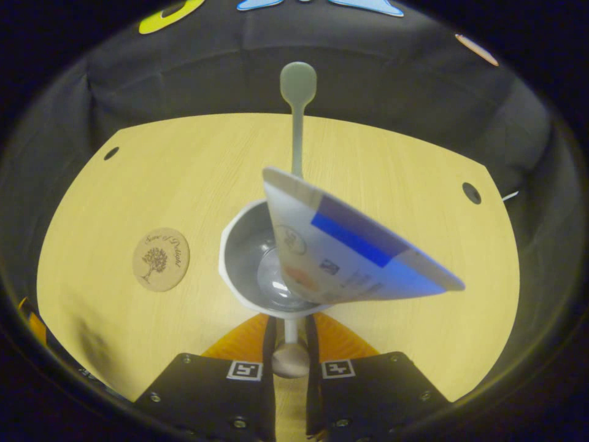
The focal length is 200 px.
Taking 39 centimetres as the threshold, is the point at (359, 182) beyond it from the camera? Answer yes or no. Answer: No.
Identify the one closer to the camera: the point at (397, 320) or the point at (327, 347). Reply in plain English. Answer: Looks like the point at (327, 347).
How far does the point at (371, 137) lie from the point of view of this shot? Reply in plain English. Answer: Approximately 32.1 centimetres.
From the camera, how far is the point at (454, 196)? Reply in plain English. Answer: The point at (454, 196) sits about 25.2 centimetres away.
